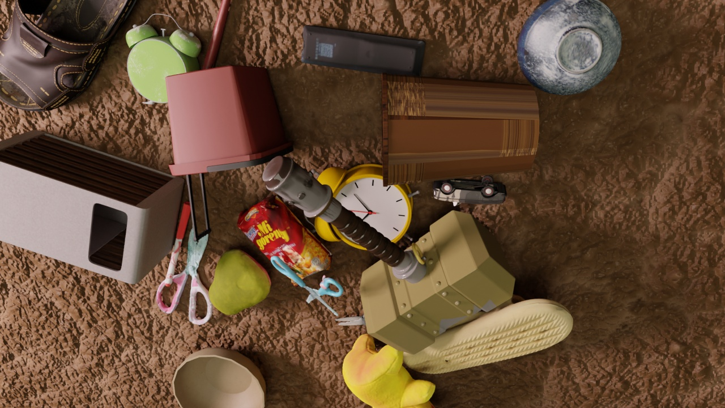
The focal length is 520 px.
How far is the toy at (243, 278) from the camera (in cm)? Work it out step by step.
Endpoints: (236, 249), (236, 313)
Physical span ≈ 9.6 cm
Apparent span = 313 - 249 = 64 px
Depth = focal length * physical span / apparent span = 520 * 9.6 / 64 = 78.0 cm
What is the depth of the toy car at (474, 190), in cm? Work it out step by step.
Endpoints: (433, 192), (506, 189)
Physical span ≈ 9.5 cm
Apparent span = sqrt((506 - 433)^2 + (192 - 189)^2) = 73 px
Depth = focal length * physical span / apparent span = 520 * 9.5 / 73 = 67.7 cm
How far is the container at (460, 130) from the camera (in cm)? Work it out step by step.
Endpoints: (381, 129), (539, 129)
Physical span ≈ 18.4 cm
Apparent span = 539 - 381 = 158 px
Depth = focal length * physical span / apparent span = 520 * 18.4 / 158 = 60.6 cm
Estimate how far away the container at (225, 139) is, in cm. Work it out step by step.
Endpoints: (200, 70), (200, 238)
Physical span ≈ 20.8 cm
Apparent span = 238 - 70 = 168 px
Depth = focal length * physical span / apparent span = 520 * 20.8 / 168 = 64.4 cm
